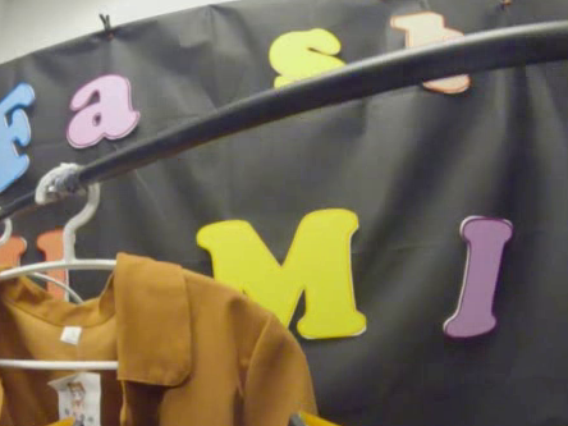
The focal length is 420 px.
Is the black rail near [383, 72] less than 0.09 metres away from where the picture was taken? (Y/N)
N
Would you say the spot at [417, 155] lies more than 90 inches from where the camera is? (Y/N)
N
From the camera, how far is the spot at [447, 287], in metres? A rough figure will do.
About 0.88 metres.
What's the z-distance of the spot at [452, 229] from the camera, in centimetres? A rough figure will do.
Roughly 90 centimetres.
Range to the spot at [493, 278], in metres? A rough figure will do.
Maybe 0.88 metres.
